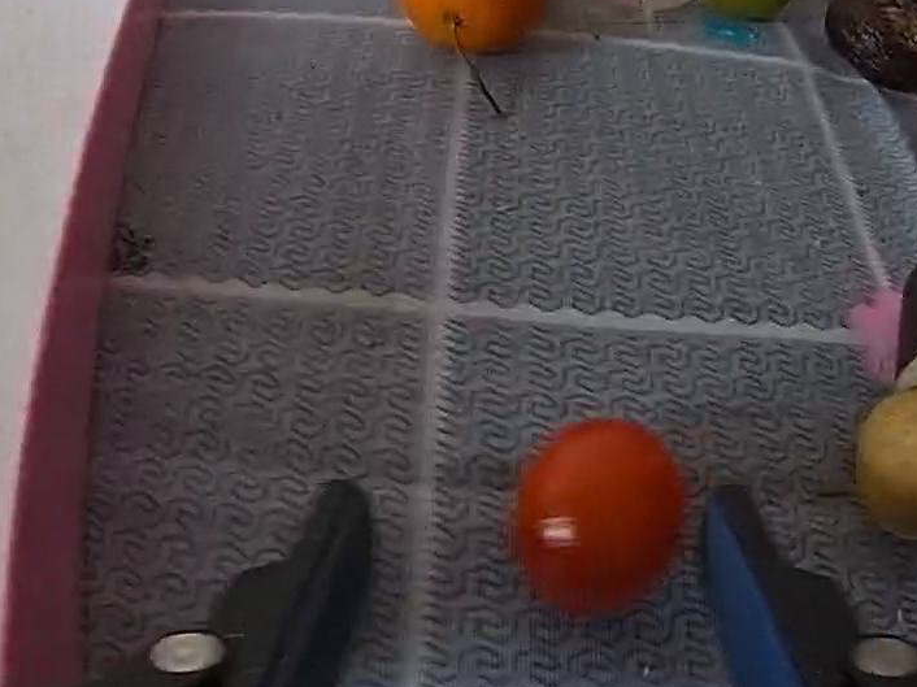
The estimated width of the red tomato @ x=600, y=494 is 2.4 centimetres.
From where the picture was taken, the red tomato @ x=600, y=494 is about 10.7 centimetres away.
